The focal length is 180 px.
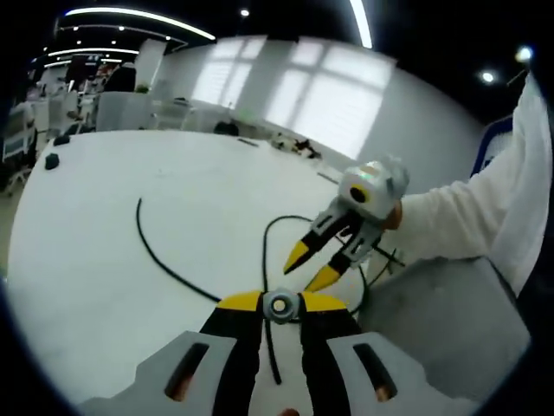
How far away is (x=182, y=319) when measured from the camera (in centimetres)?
17.0

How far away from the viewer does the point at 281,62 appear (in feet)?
7.67

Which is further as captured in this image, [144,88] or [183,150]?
[144,88]

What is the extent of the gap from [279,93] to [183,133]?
2.19 metres

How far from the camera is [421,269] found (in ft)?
0.84

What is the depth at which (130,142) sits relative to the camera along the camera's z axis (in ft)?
1.78

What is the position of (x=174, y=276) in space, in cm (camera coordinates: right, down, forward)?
(-14.8, 9.3, 21.6)

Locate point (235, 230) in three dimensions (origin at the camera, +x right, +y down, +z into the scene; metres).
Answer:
(-0.092, 0.042, 0.371)

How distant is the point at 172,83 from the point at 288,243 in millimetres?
5640

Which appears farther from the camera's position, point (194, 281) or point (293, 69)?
point (293, 69)

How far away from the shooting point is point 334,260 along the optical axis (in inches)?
8.53

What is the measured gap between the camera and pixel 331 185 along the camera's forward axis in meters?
1.11

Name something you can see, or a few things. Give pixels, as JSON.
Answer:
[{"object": "small grey cable gland", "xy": [279, 305]}]

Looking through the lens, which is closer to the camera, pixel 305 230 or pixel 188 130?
pixel 305 230

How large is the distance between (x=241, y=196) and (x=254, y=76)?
10.294ft

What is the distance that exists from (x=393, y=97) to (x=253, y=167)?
2.34 metres

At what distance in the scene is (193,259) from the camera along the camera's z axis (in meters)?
0.26

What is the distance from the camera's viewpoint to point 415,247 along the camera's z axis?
0.24 metres
